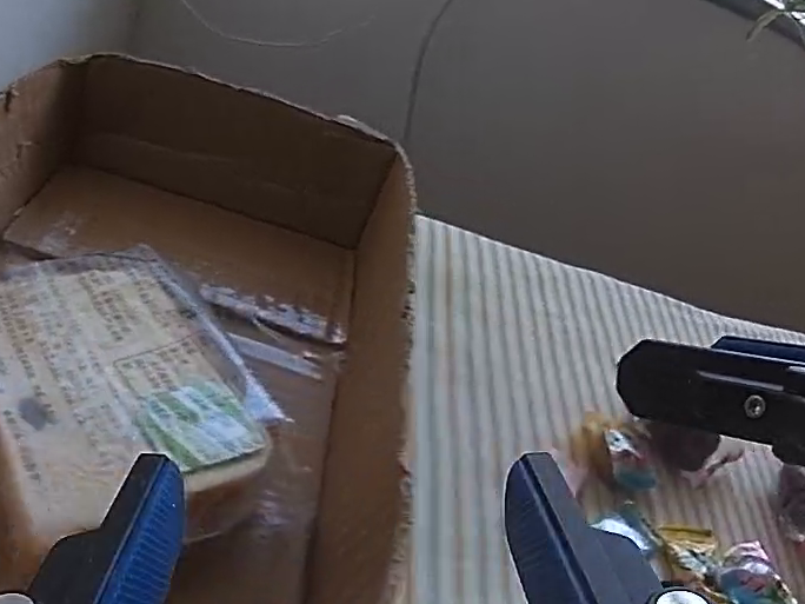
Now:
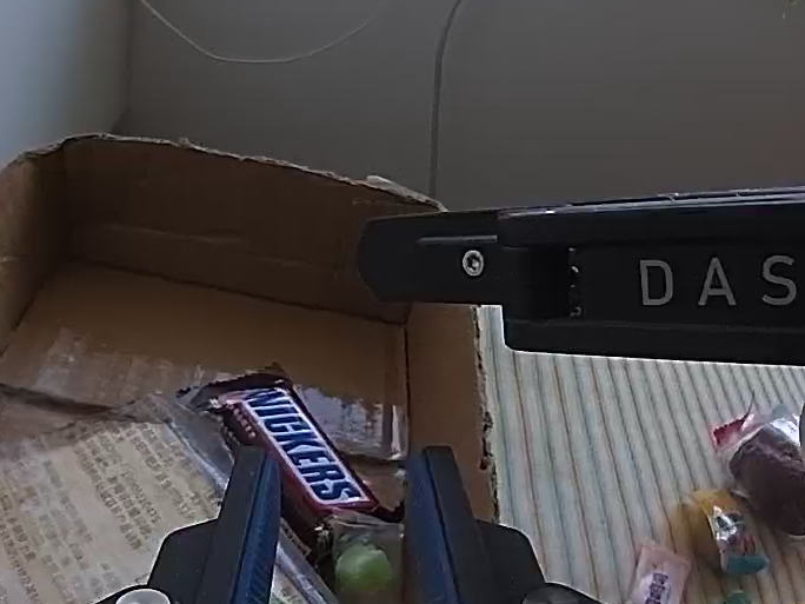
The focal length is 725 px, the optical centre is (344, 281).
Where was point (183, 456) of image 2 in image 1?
[165, 285]
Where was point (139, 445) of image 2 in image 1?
[130, 275]
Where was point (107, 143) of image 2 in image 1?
[127, 63]
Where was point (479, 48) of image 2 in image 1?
[457, 56]
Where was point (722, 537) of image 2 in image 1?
[614, 450]
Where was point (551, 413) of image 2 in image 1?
[475, 335]
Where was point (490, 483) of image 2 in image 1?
[407, 325]
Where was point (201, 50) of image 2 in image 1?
[204, 27]
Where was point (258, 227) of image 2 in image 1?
[242, 150]
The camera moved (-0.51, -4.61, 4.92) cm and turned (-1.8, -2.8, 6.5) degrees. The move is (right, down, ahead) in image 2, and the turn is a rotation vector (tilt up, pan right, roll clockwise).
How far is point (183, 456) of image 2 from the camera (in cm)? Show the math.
Match in image 1: (165, 285)
Lens distortion: small
Corrected for the turn = (165, 285) rotated by (1.8, 2.8, -6.5) degrees = (202, 280)
Parallax in y = 280 - 456 = -176 px
Pixels from centre = 280 - 281 = -1 px
Depth = (focal length * move down - pixels from centre * move ahead) / parallax = (725 * (-4.61) - (-1) * 4.92) / (-176) = (-3342.25 - (-4.92)) / (-176) = -3337.33 / (-176) = 19.0 cm
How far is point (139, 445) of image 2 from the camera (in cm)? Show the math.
Match in image 1: (130, 275)
Lens distortion: too large to triangulate
Estimated depth ≈ 18.4 cm
